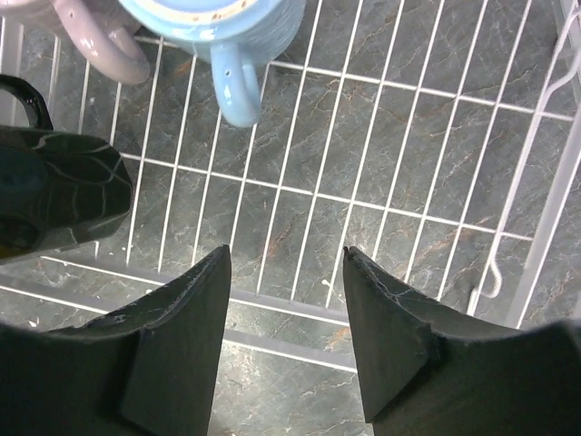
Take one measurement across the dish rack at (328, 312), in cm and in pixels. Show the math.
Real size ≈ 24.6 cm
Opposite edges: (312, 26), (312, 319)
Apparent size = 319 - 26 = 293 px
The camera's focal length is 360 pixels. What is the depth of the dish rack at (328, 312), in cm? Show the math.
Depth = focal length × real size / apparent size = 360 × 24.6 / 293 = 30.2 cm
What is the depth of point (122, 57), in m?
0.20
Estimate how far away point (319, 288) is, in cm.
31.2
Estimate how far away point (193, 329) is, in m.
0.09
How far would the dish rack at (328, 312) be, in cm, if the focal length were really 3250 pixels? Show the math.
Depth = focal length × real size / apparent size = 3250 × 24.6 / 293 = 272.9 cm
